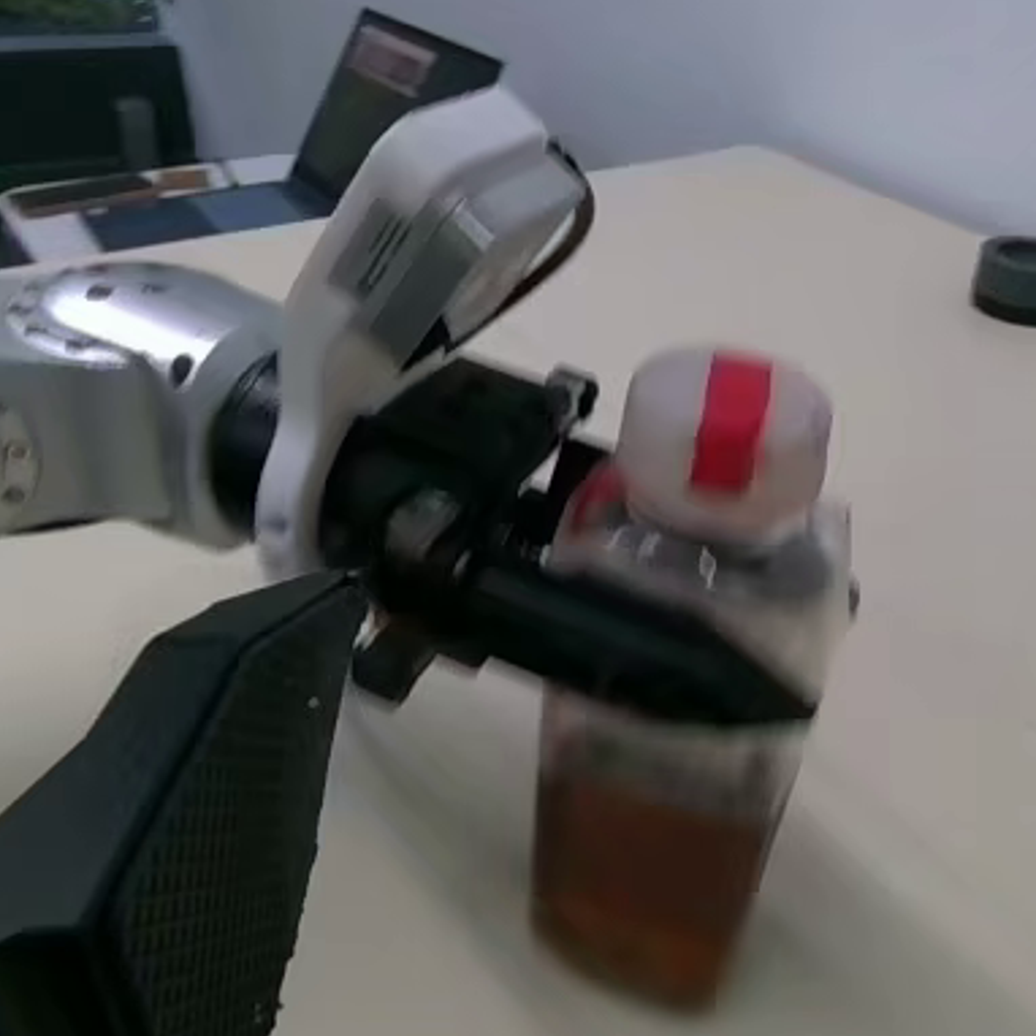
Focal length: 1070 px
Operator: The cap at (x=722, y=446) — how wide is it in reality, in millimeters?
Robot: That'd be about 40 millimeters.
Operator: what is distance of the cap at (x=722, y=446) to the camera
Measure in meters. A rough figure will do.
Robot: Maybe 0.20 meters.
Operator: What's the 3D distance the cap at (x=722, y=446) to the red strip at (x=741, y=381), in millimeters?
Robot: Estimated: 17 millimeters.
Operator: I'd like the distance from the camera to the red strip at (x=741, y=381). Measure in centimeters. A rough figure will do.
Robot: It's roughly 21 centimeters from the lens.
